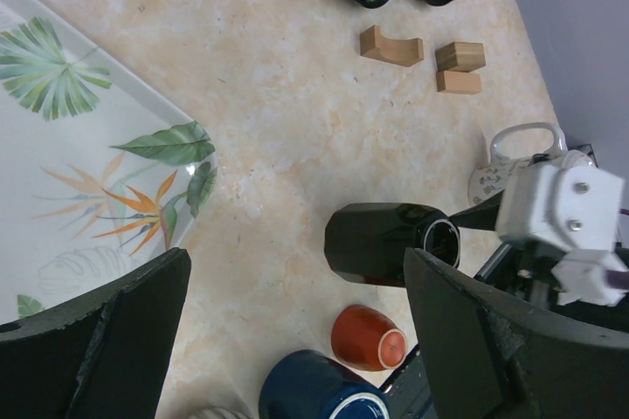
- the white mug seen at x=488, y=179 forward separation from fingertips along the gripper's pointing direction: 26 cm.
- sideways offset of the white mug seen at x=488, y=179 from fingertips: Right 25 cm.
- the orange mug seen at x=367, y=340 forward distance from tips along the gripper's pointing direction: 5 cm.
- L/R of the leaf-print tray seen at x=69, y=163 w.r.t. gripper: Left.
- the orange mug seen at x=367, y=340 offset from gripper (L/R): Right 7 cm.
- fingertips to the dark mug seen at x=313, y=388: 20 cm.
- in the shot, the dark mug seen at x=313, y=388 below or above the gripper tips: Below.
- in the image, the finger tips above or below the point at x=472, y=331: Above.
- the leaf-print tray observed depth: 27 cm.
